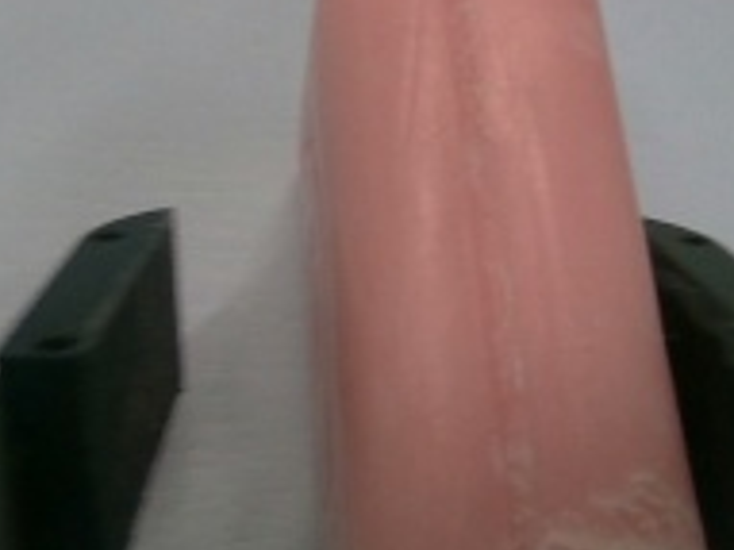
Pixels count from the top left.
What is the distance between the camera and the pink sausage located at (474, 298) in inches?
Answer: roughly 2.8 in
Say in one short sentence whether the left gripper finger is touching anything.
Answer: No, there is a clear gap beside the left finger, so it isn't touching anything.
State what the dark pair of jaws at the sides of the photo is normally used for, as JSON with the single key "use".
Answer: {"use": "gripping and holding objects"}
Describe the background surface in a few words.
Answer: Plain, light grey surface
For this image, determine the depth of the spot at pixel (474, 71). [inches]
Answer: roughly 3.1 in
